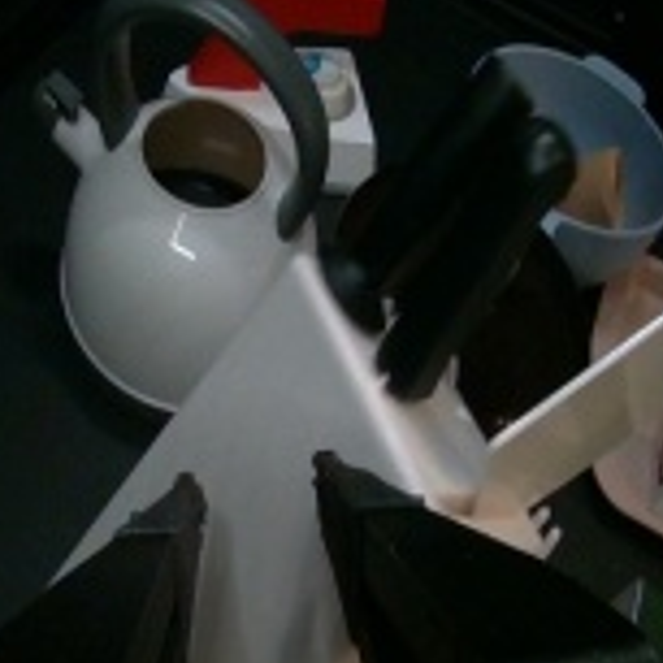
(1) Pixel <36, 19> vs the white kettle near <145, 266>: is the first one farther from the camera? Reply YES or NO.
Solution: YES
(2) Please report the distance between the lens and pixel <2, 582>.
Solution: 24.7 centimetres
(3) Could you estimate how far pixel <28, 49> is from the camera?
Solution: 39.8 centimetres
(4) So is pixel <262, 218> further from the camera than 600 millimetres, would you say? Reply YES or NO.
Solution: NO
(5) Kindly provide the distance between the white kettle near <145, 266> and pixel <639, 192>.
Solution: 27.7 centimetres
